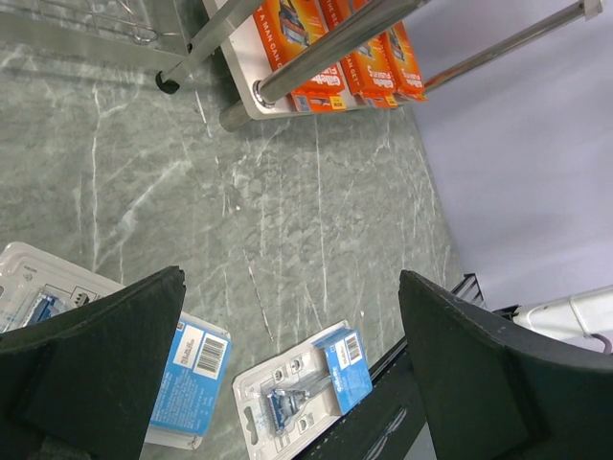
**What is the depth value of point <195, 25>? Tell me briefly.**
From the viewpoint of this photo, point <195, 25> is 42.3 cm away.

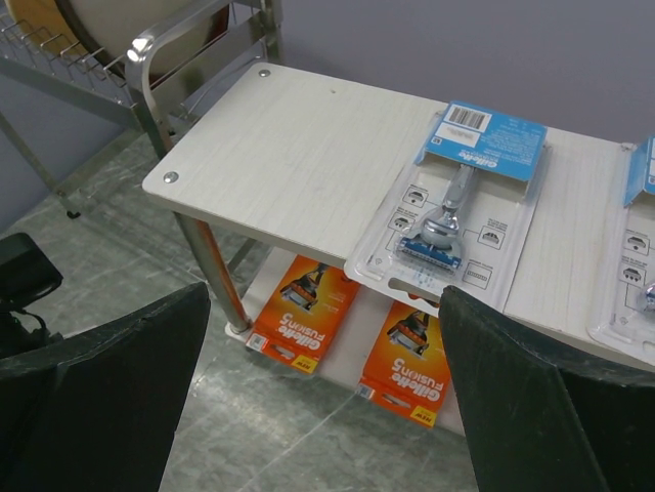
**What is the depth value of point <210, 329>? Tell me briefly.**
From the viewpoint of this photo, point <210, 329> is 62.3 cm away.

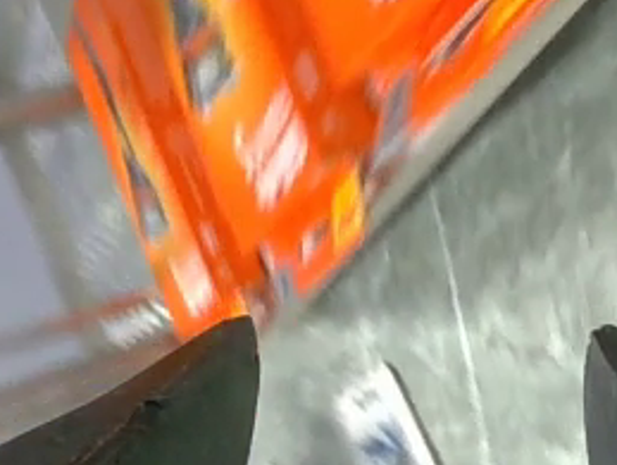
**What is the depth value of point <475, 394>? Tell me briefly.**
From the viewpoint of this photo, point <475, 394> is 42.6 cm away.

